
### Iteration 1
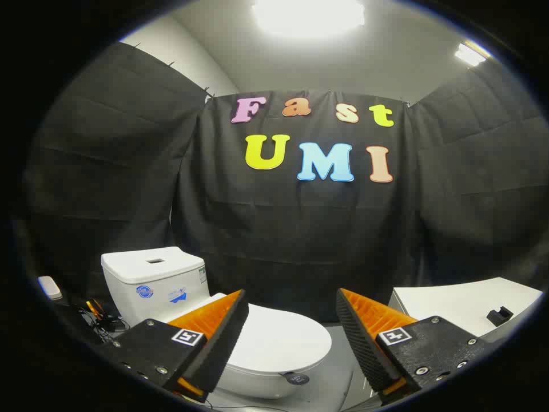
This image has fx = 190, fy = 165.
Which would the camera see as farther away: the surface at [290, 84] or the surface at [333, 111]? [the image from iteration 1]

The surface at [290, 84]


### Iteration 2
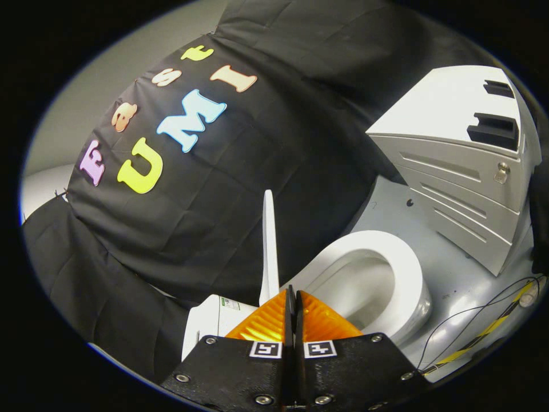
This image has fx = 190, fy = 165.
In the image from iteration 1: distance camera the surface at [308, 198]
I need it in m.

1.116 metres

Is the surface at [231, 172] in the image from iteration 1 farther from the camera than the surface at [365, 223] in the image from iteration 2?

Yes

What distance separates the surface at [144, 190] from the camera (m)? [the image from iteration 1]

1.064 metres

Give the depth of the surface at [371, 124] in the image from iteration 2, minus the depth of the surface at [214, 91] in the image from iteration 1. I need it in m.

-0.765 metres

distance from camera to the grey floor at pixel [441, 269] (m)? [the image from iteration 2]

0.438 metres

